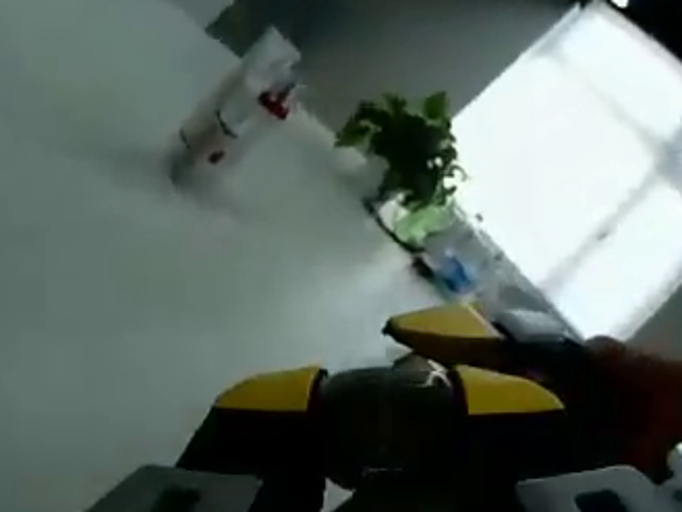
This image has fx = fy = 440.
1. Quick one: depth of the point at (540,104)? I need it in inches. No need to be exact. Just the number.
95
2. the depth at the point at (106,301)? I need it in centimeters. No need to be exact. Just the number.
26
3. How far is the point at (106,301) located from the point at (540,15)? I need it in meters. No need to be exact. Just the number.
3.09
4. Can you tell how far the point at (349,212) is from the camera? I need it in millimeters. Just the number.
1011
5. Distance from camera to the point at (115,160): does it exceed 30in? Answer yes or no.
no
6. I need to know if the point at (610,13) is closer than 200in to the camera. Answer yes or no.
yes
